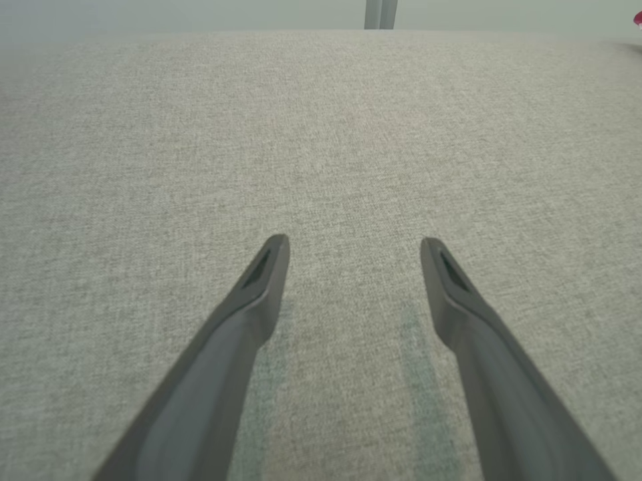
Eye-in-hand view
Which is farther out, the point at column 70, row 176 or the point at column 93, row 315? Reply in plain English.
The point at column 70, row 176 lies farther out.
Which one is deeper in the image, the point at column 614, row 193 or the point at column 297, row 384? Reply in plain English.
My answer is the point at column 614, row 193.
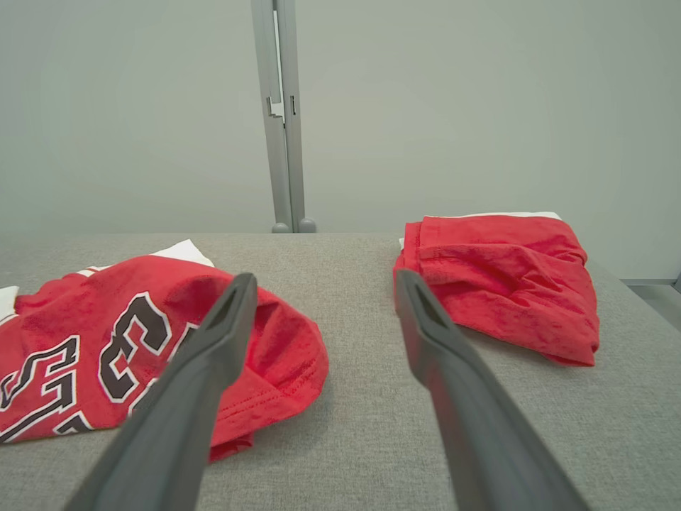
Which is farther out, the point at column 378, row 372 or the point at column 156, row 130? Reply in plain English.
The point at column 156, row 130 lies farther out.
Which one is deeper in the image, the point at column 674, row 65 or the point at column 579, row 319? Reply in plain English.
My answer is the point at column 674, row 65.
